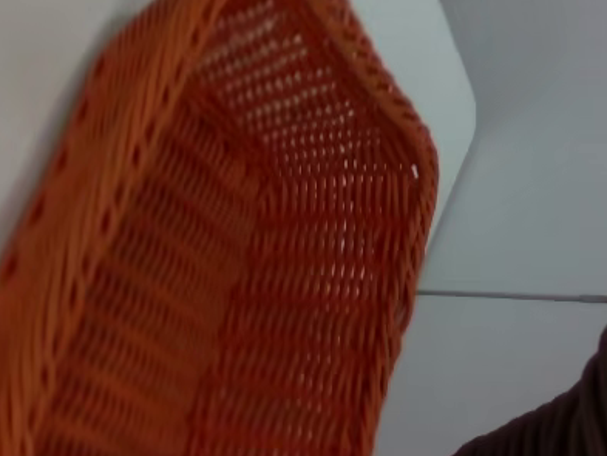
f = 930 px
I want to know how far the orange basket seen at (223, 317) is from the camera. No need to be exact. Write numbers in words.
Forty-five centimetres.
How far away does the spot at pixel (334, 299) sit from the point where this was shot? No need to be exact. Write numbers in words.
Forty-six centimetres.
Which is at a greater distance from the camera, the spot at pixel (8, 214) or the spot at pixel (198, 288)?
The spot at pixel (198, 288).
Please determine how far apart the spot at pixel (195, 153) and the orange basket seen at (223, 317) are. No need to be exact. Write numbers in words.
Eight centimetres.
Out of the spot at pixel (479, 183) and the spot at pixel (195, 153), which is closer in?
The spot at pixel (195, 153).
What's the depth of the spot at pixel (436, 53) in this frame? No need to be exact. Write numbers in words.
Sixty-seven centimetres.
